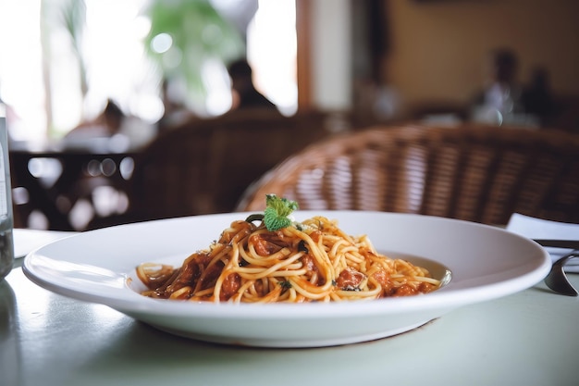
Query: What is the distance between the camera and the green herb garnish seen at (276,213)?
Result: 58.9 cm
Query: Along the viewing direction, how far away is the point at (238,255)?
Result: 58.1 cm
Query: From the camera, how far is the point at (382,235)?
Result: 68.8 cm
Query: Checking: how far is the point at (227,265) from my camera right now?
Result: 57.4 cm
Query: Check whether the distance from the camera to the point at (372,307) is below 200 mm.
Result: no
